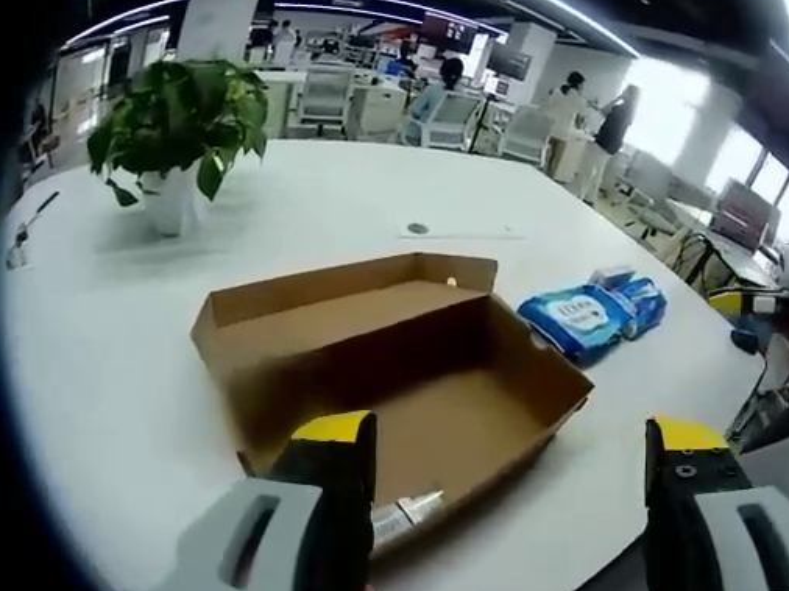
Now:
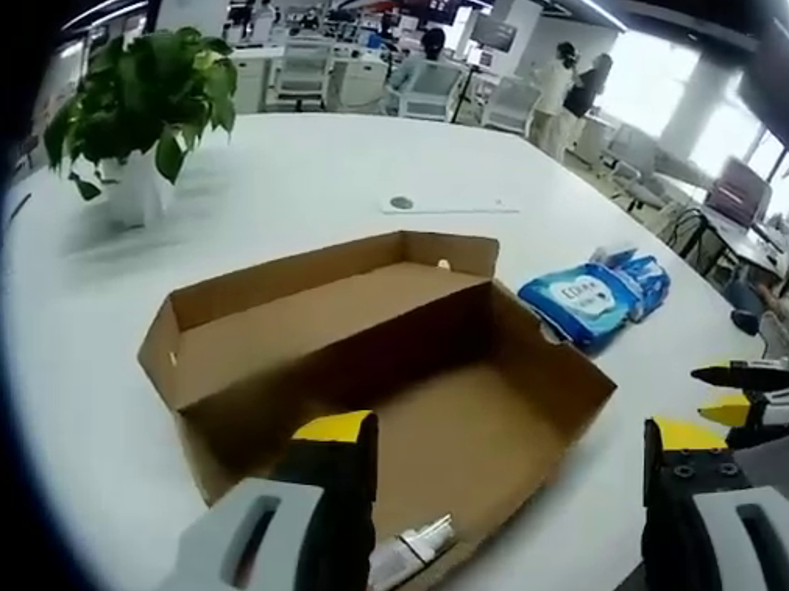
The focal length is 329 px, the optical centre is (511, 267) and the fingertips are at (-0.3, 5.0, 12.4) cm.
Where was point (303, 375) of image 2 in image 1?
[327, 364]
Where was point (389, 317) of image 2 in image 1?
[398, 320]
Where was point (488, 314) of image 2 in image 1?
[486, 323]
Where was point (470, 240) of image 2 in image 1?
[472, 261]
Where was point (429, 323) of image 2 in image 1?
[435, 329]
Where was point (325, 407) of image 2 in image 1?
[330, 403]
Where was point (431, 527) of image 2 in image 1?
[425, 500]
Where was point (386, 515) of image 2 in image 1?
[388, 487]
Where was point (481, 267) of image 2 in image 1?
[481, 283]
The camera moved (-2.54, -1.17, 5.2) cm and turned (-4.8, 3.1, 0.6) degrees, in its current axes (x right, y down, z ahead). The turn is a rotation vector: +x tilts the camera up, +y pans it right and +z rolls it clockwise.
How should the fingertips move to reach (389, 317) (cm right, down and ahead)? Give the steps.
Match in image 1: (398, 320)
Lens distortion: small
Without the rotation = (398, 320) rotated by (4.8, -3.1, -0.6) degrees = (379, 294)
Disparity in y = 294 − 317 = -23 px
Pixels from centre = 294 − 267 = 27 px
Depth = (focal length × move down − pixels from centre × move ahead) / disparity = (329 × (-1.17) − 27 × 5.2) / (-23) = (-384.93 − 140.4) / (-23) = -525.33 / (-23) = 22.8 cm
Right of the camera ≈ -9.0 cm
Down from the camera ≈ 3.7 cm
From the fingertips = (right, down, depth) − fingertips = (-9.0, 3.7, 22.8) − (-0.3, 5.0, 12.4) = (-8.7, -1.3, 10.4) cm
If I closed now, would that point be between the fingertips? no
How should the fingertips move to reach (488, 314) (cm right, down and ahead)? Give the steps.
Match in image 1: (486, 323)
Lens distortion: too large to triangulate
Estimated depth ≈ 31.9 cm
Right of the camera = (x − centre x) × depth / focal length = (488 − 511) × 31.9 / 329 = -2.2 cm
Down from the camera = (y − centre y) × depth / focal length = (314 − 267) × 31.9 / 329 = 4.6 cm
From the fingertips = (right, down, depth) − fingertips = (-2.2, 4.6, 31.9) − (-0.3, 5.0, 12.4) = (-1.9, -0.4, 19.5) cm
If I closed now, would that point be between the fingertips? no
